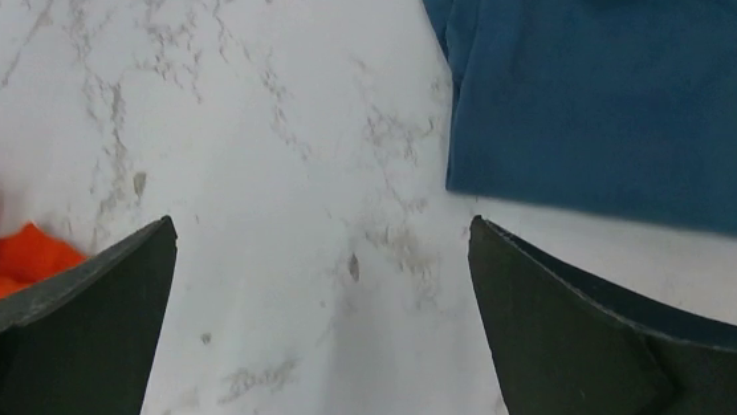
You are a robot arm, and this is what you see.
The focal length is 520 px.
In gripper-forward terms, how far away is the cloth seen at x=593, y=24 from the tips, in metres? 0.184 metres in the pointing direction.
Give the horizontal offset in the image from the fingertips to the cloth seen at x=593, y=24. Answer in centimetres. Estimate: 16.4 centimetres to the right.
